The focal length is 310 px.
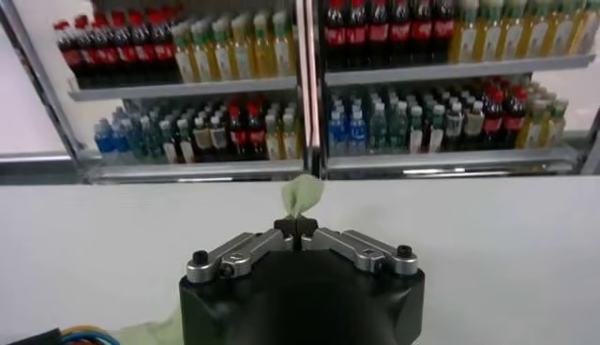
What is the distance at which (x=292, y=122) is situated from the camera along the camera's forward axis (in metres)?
1.173

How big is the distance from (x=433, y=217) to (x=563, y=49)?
1.081m

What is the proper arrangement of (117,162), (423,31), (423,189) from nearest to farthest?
(423,189) → (423,31) → (117,162)

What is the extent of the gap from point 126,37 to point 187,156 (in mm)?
468

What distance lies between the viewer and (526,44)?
98.4 cm

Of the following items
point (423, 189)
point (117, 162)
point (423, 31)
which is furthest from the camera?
point (117, 162)

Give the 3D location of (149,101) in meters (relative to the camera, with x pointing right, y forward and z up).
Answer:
(-0.694, 1.378, 0.324)

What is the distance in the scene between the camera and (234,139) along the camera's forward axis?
121.0 centimetres

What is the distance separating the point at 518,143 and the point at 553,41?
13.40 inches

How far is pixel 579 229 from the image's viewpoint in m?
0.270

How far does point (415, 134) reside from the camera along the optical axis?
1.138 meters

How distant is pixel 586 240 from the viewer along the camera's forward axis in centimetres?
25.9

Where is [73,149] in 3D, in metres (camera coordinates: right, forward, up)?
(-0.924, 1.224, 0.097)

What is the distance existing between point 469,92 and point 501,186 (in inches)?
40.22

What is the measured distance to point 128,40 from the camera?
1070mm

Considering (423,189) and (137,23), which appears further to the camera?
(137,23)

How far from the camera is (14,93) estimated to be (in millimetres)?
1716

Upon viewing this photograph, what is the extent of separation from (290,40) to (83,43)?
28.69 inches

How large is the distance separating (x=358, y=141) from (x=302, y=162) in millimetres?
236

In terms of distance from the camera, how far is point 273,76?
1109mm

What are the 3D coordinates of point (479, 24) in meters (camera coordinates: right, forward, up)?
(0.565, 0.975, 0.477)

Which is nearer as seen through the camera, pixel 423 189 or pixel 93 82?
pixel 423 189

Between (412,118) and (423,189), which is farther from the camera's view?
(412,118)
